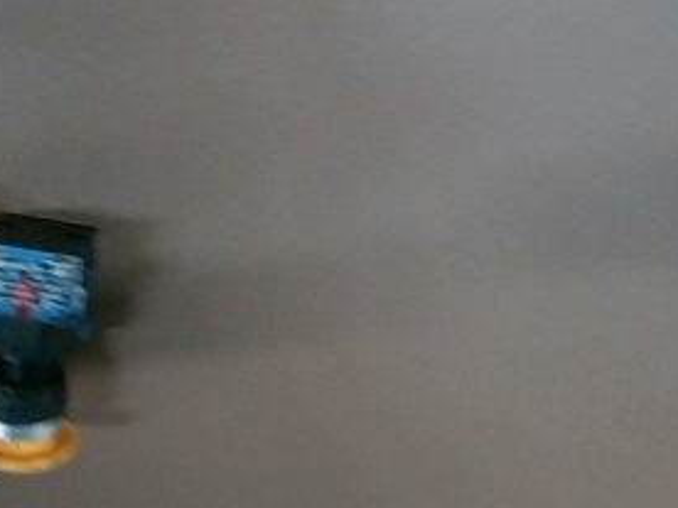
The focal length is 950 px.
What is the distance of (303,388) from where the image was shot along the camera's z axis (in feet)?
1.09

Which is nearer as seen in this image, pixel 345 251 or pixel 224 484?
pixel 345 251

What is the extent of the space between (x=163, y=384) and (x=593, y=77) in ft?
0.57

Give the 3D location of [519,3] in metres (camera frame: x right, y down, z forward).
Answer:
(0.053, -0.075, 0.287)

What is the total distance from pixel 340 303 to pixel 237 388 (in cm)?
4.9

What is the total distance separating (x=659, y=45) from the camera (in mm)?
292

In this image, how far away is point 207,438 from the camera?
34.0 cm

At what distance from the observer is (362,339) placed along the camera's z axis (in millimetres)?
326

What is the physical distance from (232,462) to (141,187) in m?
0.11

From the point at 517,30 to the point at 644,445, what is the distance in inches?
6.05

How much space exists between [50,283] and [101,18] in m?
0.08

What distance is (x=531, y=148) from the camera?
303 mm

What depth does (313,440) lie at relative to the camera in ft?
1.12

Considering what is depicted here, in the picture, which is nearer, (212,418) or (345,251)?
(345,251)

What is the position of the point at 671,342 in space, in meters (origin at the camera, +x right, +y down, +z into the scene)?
(0.111, 0.030, 0.328)

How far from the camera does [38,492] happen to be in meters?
0.35

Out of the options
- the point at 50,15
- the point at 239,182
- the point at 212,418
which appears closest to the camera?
the point at 50,15

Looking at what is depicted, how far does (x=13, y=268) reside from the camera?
0.29m

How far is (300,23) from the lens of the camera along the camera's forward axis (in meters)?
0.29

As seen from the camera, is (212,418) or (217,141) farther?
(212,418)

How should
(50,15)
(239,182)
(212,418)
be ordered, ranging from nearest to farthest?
(50,15) → (239,182) → (212,418)

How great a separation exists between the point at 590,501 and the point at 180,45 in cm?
21.6

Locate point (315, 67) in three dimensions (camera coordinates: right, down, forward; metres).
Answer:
(-0.008, -0.058, 0.293)
